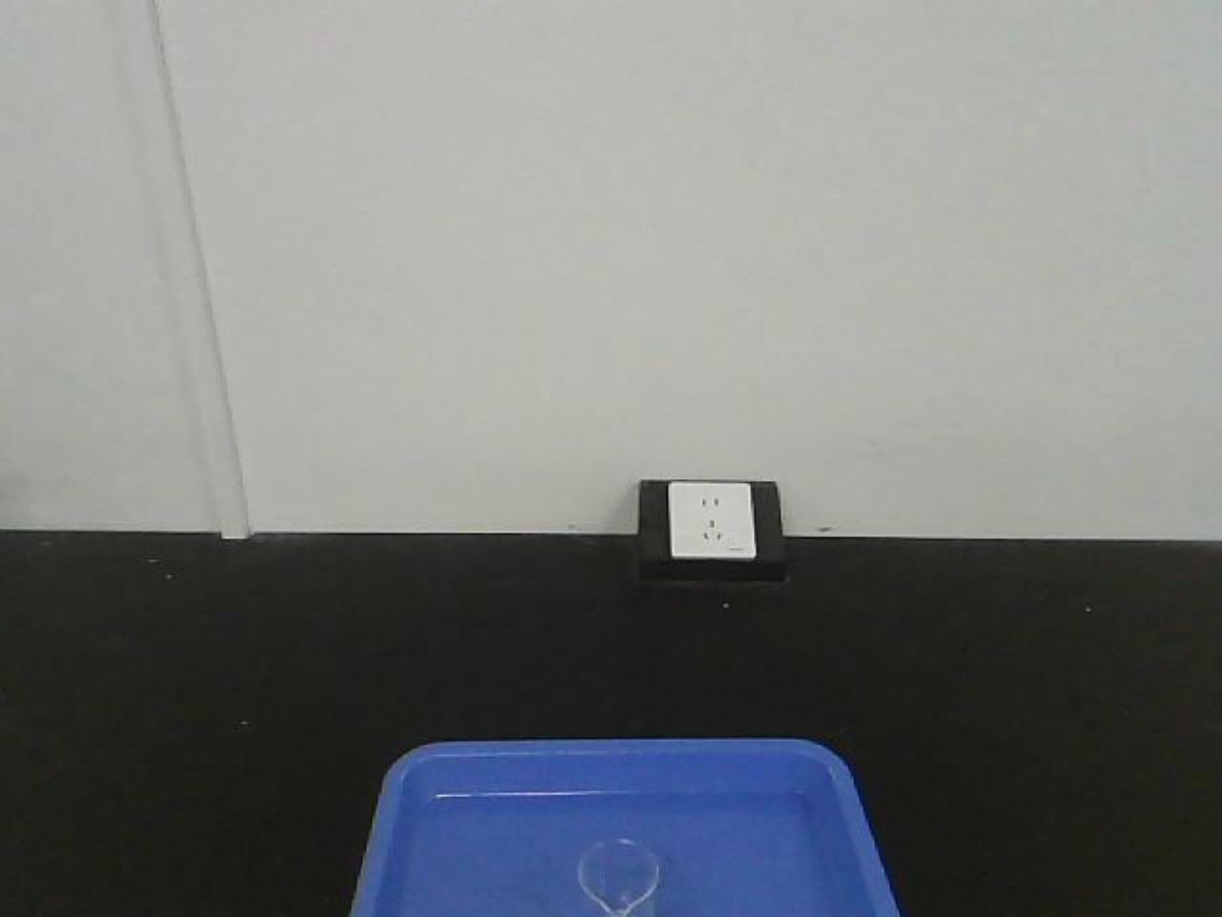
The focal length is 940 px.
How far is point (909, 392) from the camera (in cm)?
95.7
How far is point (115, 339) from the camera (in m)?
0.943
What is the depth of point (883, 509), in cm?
100.9
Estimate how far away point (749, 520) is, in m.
0.952
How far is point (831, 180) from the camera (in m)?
0.872
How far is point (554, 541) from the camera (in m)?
1.023
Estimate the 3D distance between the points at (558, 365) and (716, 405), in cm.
16.8
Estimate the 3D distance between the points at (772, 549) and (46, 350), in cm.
75.5
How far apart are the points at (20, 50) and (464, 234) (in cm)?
41.2
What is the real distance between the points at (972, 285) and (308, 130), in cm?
64.6
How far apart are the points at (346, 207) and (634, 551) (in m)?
0.447
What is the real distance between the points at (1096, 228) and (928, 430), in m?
0.245
